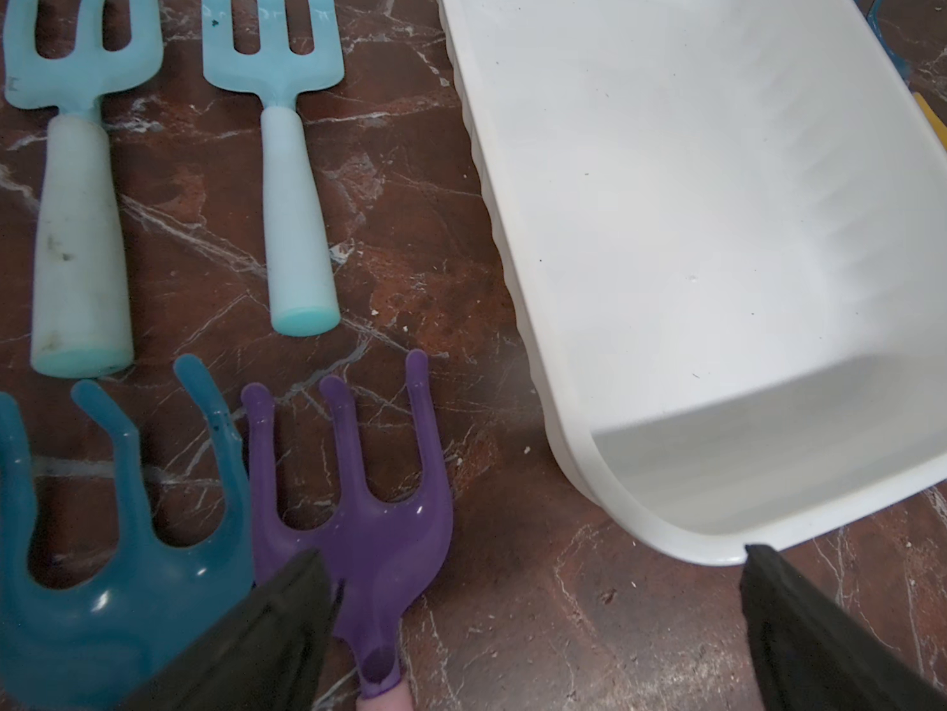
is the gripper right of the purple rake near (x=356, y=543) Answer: yes
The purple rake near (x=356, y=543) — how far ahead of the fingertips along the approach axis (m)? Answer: The purple rake near (x=356, y=543): 0.048 metres.
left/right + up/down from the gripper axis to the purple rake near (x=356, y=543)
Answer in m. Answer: The alignment correction needed for the purple rake near (x=356, y=543) in the tool frame is 0.067 metres to the left and 0.054 metres down.
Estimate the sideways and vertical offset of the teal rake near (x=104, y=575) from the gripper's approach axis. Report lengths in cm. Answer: In gripper coordinates, pointing the fingers straight at the teal rake near (x=104, y=575) calls for a shift of 14.2 centimetres to the left and 4.5 centimetres down.
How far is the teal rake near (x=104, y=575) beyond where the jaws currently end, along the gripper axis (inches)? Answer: It's 1.1 inches.
